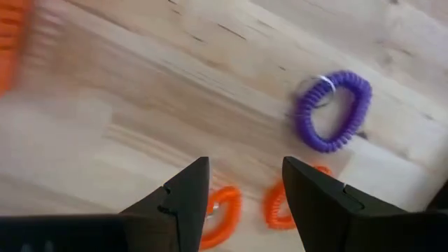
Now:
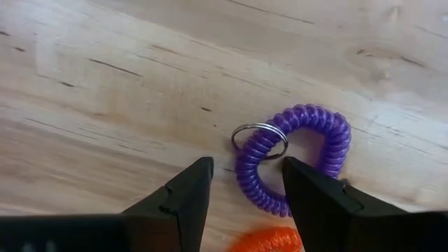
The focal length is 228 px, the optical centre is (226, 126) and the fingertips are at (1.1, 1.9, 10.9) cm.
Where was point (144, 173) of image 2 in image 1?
[230, 112]
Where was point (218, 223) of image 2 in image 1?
[271, 160]
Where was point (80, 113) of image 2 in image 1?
[200, 61]
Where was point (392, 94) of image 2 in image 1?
[396, 74]
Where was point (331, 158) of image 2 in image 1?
[357, 111]
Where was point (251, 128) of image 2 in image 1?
[308, 84]
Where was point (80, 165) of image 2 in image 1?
[188, 100]
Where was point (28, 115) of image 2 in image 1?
[165, 58]
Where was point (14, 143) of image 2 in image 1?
[148, 78]
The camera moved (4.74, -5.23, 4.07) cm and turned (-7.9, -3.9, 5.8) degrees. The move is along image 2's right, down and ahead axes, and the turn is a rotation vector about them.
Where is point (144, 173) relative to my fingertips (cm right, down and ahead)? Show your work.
Match in image 1: (230, 112)
Lens distortion: small
Corrected for the turn = (230, 112) rotated by (7.9, 3.9, -5.8) degrees = (243, 79)
Disparity in x = 243 − 144 = 99 px
Pixels from centre = 243 − 226 = 17 px
Depth = (focal length × move right − pixels from centre × move ahead) / disparity = (228 × 4.74 − 17 × 4.07) / 99 = (1080.72 − 69.19) / 99 = 1011.53 / 99 = 10.2 cm
Right of the camera = (x − centre x) × depth / focal length = (144 − 226) × 10.2 / 228 = -3.7 cm
Down from the camera = (y − centre y) × depth / focal length = (173 − 126) × 10.2 / 228 = 2.1 cm
From the fingertips = (right, down, depth) − fingertips = (-3.7, 2.1, 10.2) − (1.1, 1.9, 10.9) = (-4.8, 0.2, -0.7) cm
Would the fingertips close on that exact spot? maybe
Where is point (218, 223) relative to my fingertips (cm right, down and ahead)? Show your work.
Match in image 1: (271, 160)
Lens distortion: small
Corrected for the turn = (271, 160) rotated by (7.9, 3.9, -5.8) degrees = (289, 123)
Disparity in y = 123 − 223 = -100 px
Pixels from centre = 123 − 126 = -3 px
Depth = (focal length × move down − pixels from centre × move ahead) / disparity = (228 × (-5.23) − (-3) × 4.07) / (-100) = (-1192.44 − (-12.21)) / (-100) = -1180.23 / (-100) = 11.8 cm
Right of the camera = (x − centre x) × depth / focal length = (218 − 226) × 11.8 / 228 = -0.4 cm
Down from the camera = (y − centre y) × depth / focal length = (223 − 126) × 11.8 / 228 = 5.0 cm
From the fingertips = (right, down, depth) − fingertips = (-0.4, 5.0, 11.8) − (1.1, 1.9, 10.9) = (-1.5, 3.1, 0.9) cm
Would the fingertips close on that exact spot? no
